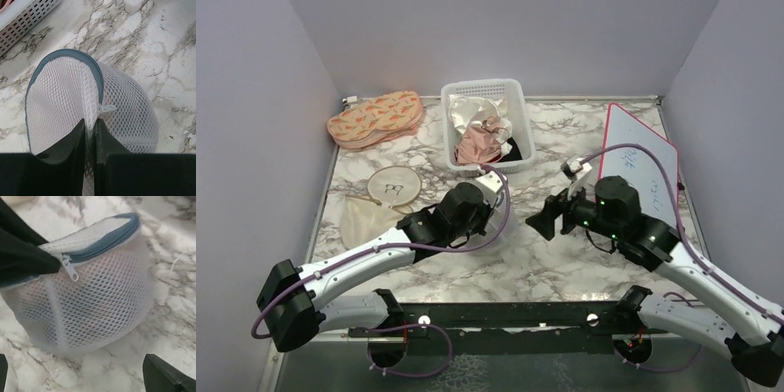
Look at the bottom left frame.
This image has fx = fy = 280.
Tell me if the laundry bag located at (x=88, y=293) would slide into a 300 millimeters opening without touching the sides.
yes
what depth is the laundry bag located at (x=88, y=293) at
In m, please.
0.260
